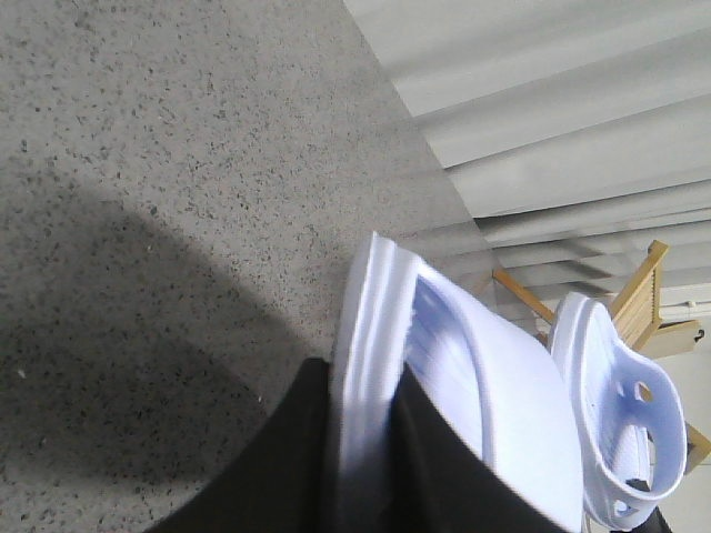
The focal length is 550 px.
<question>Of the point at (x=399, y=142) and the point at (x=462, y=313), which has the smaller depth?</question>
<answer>The point at (x=462, y=313)</answer>
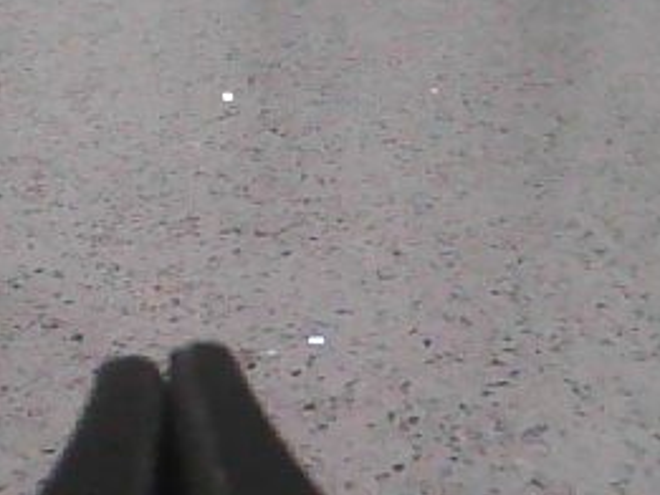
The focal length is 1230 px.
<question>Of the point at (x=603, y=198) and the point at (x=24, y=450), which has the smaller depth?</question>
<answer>The point at (x=24, y=450)</answer>
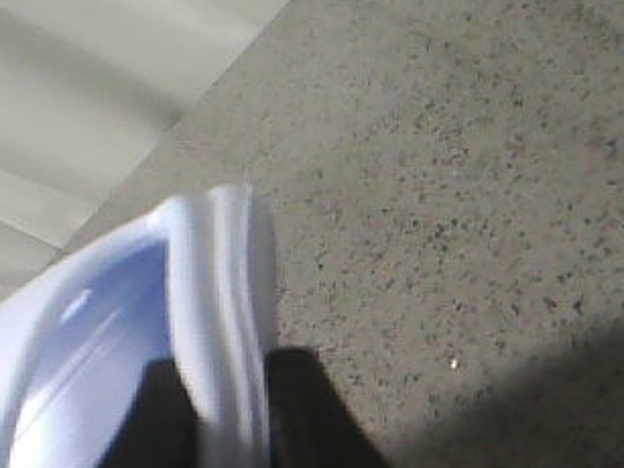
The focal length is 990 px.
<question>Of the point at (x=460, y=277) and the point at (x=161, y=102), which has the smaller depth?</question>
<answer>The point at (x=460, y=277)</answer>
